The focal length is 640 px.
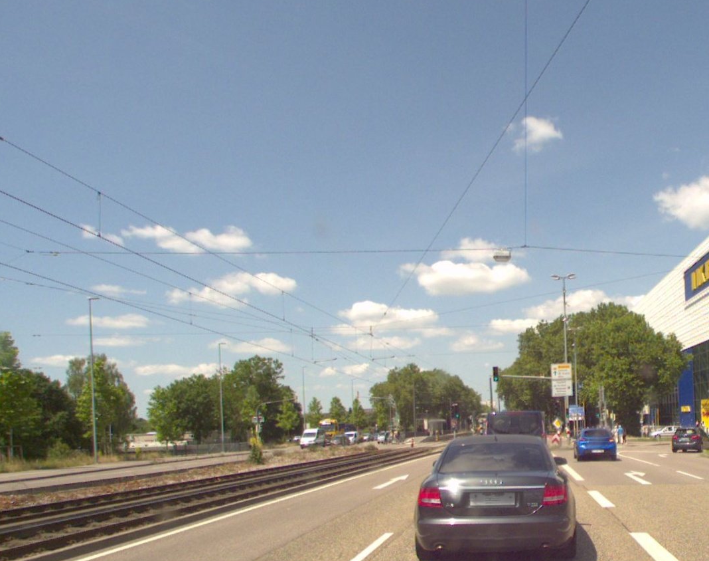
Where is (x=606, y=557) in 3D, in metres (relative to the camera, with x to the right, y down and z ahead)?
(2.76, 2.96, 6.34)

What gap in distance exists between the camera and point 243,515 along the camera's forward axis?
12092 mm

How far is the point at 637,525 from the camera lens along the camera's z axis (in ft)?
27.3

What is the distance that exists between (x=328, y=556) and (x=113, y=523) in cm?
756

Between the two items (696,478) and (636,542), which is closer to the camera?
(636,542)

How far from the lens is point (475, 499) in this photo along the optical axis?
20.9ft

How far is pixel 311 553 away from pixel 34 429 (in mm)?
87249

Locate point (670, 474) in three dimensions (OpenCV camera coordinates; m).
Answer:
(9.27, 5.43, 16.93)

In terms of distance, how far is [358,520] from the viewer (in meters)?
10.5

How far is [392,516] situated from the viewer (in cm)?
1087

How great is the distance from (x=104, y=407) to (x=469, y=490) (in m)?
54.5

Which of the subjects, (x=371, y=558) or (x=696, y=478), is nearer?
(x=371, y=558)

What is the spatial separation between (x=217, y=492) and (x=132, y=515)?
13.7ft

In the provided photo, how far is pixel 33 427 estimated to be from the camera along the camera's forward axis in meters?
86.8

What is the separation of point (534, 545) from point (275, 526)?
17.6ft

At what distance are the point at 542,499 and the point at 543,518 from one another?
184 mm

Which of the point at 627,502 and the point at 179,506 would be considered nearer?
the point at 627,502

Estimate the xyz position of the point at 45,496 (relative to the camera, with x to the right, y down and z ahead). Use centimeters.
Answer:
(-811, 590, 1909)

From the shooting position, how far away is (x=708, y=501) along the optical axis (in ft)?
34.9

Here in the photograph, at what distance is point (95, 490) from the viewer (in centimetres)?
2094

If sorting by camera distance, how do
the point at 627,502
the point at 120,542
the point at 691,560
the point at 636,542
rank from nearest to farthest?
the point at 691,560 < the point at 636,542 < the point at 120,542 < the point at 627,502

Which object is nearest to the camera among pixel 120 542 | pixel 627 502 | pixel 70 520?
pixel 120 542

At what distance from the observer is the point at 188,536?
9.88m
